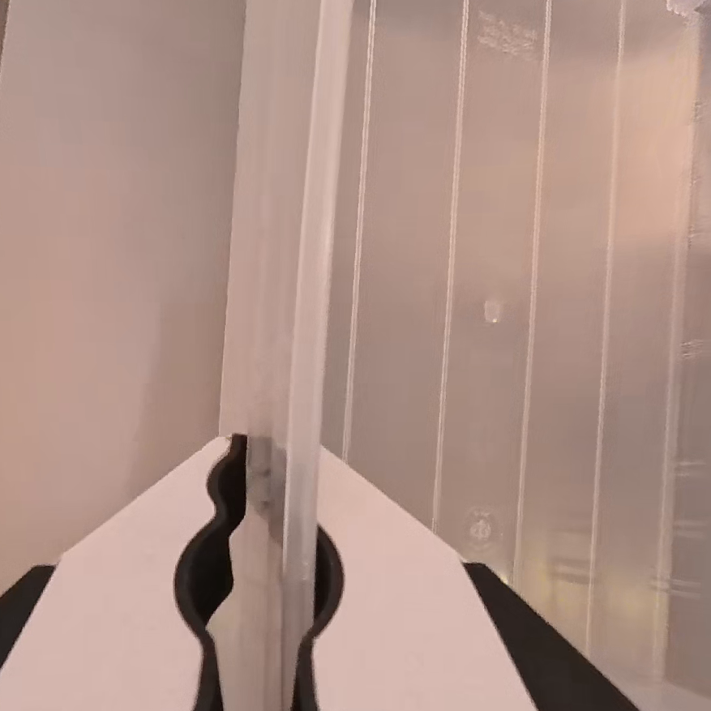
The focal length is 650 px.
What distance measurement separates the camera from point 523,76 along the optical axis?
26.5 cm

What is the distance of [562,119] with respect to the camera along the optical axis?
27.1 cm

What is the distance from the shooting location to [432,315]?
22.8cm

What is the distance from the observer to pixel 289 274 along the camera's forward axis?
0.124 meters

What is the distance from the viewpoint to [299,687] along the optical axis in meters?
0.068

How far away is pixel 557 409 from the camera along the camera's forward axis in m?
0.245

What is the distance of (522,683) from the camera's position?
73 mm

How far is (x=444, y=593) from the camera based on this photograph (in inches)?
3.42

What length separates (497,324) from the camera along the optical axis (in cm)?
24.0
